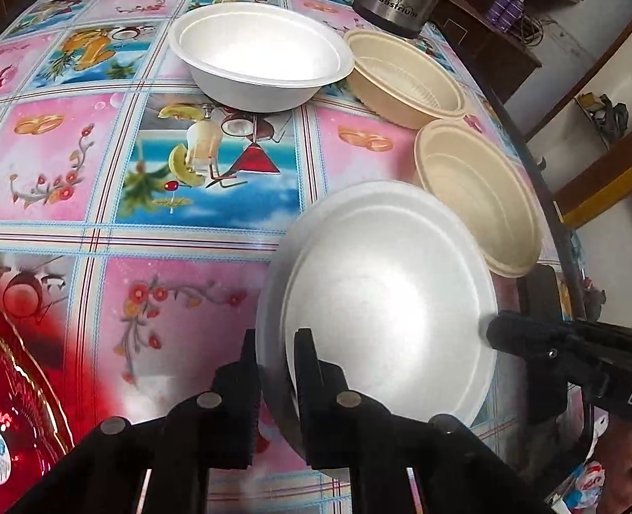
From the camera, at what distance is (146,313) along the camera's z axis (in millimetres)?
154

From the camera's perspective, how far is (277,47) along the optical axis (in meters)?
0.25

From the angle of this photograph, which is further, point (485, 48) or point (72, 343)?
point (485, 48)

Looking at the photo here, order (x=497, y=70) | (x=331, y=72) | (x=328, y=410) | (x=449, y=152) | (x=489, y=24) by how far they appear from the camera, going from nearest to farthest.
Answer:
(x=328, y=410), (x=331, y=72), (x=449, y=152), (x=489, y=24), (x=497, y=70)

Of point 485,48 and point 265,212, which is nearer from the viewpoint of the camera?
point 265,212

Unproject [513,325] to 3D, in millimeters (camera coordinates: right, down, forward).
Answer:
(101, 34, 134)

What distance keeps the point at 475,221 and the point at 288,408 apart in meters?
0.25

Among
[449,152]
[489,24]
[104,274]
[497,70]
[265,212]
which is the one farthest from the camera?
[497,70]

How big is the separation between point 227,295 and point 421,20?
1.704 feet

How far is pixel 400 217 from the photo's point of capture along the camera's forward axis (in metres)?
0.15

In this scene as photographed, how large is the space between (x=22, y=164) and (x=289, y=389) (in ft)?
0.81

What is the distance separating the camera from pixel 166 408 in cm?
13.9

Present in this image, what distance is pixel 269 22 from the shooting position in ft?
0.78

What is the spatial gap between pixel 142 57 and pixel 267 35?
126 millimetres

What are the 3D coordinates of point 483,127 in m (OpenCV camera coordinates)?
(0.235, -0.174, 0.363)

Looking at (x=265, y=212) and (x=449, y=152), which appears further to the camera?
(x=449, y=152)

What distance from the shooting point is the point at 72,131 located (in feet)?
0.58

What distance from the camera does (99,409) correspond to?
0.407 feet

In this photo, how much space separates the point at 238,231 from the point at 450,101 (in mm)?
266

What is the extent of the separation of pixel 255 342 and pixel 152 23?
0.37 metres

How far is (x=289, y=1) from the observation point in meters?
0.35

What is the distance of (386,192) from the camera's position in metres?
0.14

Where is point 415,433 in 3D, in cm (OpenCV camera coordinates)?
(2.9, 4.8, 7.4)
